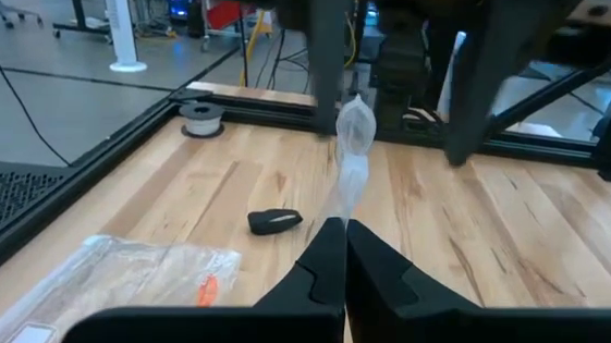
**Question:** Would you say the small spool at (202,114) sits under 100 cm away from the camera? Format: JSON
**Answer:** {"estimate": true}

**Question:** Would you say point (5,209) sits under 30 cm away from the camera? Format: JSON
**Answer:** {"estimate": false}

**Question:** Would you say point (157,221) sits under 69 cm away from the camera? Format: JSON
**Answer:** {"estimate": true}

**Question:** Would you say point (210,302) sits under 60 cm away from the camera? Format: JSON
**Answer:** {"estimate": true}

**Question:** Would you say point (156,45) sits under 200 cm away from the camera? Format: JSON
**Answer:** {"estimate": false}

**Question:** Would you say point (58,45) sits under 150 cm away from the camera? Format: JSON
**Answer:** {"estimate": false}

